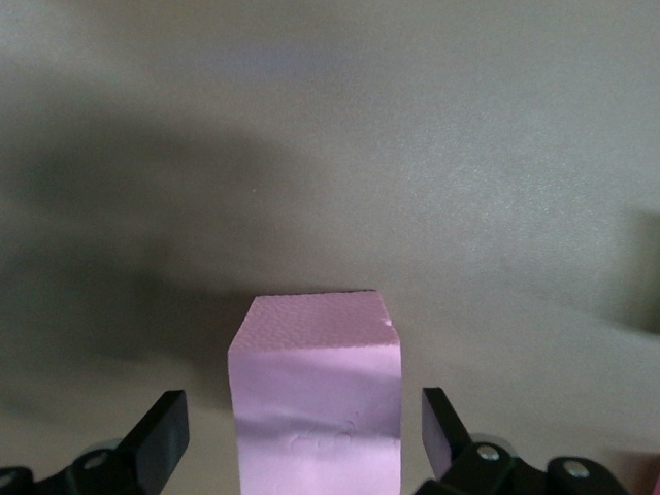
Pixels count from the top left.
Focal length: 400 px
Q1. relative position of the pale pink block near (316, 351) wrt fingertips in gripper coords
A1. 5 mm to the right, 30 mm up and 31 mm back in the gripper frame.

